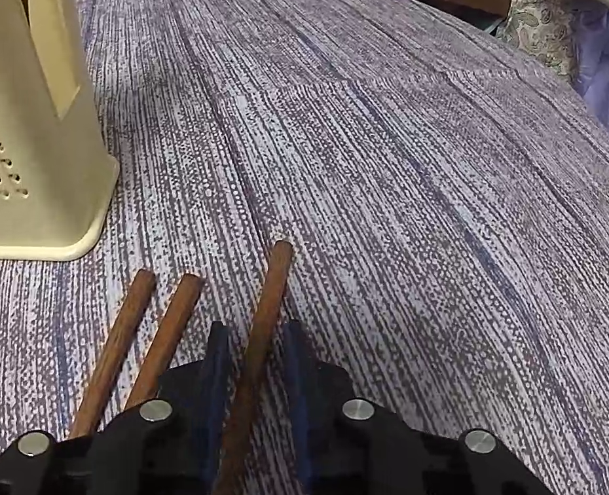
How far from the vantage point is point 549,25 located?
478 mm

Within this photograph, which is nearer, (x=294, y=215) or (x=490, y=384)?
(x=490, y=384)

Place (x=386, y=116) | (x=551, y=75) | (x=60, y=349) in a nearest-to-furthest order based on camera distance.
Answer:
(x=60, y=349)
(x=386, y=116)
(x=551, y=75)

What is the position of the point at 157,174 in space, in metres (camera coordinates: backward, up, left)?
(-0.175, 0.034, 0.067)

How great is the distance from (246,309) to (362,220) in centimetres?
6.1

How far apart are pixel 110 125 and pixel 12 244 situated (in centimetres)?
9.2

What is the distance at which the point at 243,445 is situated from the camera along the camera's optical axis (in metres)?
0.108

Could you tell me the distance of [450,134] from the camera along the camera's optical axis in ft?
0.683

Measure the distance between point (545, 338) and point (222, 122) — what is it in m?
0.182

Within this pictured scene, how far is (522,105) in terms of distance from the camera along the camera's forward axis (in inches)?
9.62

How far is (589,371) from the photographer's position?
5.02 inches

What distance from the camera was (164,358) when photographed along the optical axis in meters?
0.120

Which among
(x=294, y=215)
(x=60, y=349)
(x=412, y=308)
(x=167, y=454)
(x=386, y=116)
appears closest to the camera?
(x=167, y=454)

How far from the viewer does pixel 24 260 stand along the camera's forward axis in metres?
0.140

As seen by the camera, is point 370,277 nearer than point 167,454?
No

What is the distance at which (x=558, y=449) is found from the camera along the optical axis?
4.30 inches

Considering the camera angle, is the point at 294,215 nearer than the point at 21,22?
No

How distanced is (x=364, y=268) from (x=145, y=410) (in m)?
0.099

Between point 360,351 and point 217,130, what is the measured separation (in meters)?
0.130

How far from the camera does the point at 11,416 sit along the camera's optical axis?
10.1cm

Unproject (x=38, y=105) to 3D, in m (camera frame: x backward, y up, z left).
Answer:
(-0.100, 0.044, 0.081)

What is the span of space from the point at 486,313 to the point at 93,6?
1.460ft

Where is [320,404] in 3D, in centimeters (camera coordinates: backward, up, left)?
(-8.0, -3.3, -0.4)
